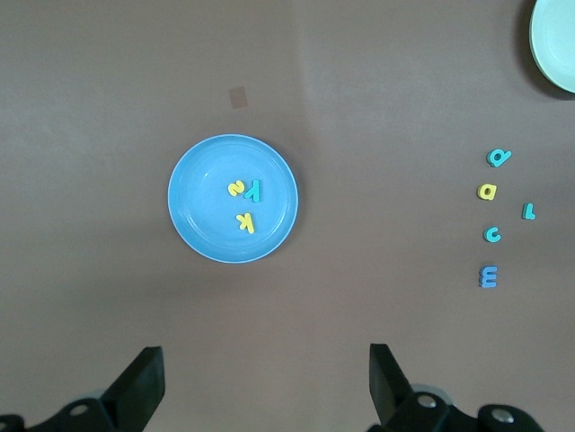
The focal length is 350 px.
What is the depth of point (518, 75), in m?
0.526
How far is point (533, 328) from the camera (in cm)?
60.3
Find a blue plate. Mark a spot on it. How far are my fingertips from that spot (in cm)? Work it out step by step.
Where the fingertips would meet: pixel (268, 351), depth ≈ 16.4 cm
Blue plate: pixel (202, 204), depth ≈ 54.9 cm
Ahead = object depth - fingertip depth = 54.9 - 16.4 = 38.5 cm
Right of the fingertips ≈ -12.8 cm
Down from the fingertips ≈ -8.6 cm
Distance = sqrt(ahead^2 + right^2 + down^2) = sqrt(38.5^2 + (-12.8)^2 + (-8.6)^2) = 41.5 cm
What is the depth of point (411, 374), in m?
0.616
